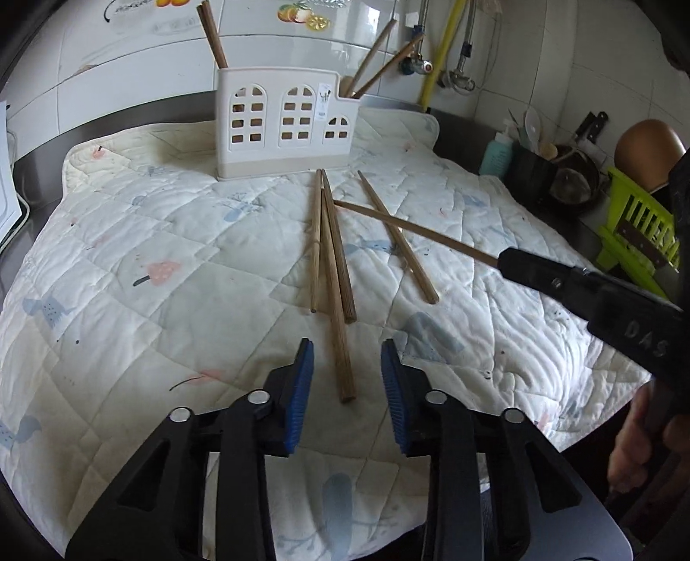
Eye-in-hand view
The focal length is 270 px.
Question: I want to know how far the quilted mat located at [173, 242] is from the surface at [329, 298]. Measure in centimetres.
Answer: 14.1

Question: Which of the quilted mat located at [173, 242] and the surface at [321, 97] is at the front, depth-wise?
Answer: quilted mat located at [173, 242]

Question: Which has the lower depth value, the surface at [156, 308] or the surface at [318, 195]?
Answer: surface at [156, 308]

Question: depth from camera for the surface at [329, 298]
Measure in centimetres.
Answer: 16.8

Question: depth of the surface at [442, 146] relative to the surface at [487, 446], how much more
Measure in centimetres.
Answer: 53.1

